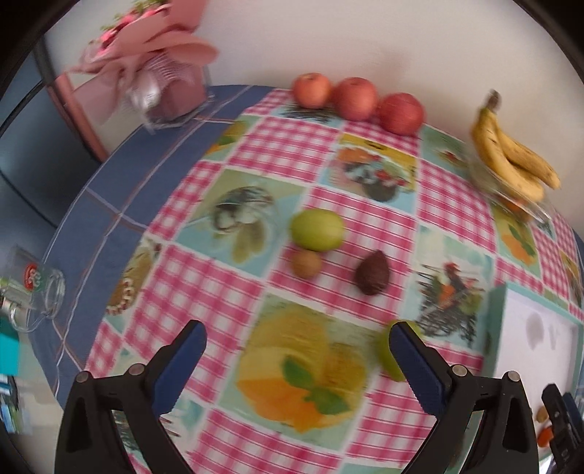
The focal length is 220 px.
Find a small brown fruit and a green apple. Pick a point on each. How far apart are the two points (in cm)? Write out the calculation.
Small brown fruit: pixel (307, 263), depth ≈ 19.0 cm
Green apple: pixel (317, 230), depth ≈ 18.7 cm
Gap in the image plane ≈ 2.9 cm
Depth gap = 19.0 - 18.7 = 0.3 cm
Distance = √(gap in the image plane² + depth gap²) = √(2.9² + 0.3²) = 2.9 cm
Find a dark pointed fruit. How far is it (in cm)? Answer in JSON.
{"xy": [372, 274], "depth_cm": 17.6}
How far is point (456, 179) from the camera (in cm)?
25.8
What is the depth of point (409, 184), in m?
0.245
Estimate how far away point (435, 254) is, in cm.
20.9
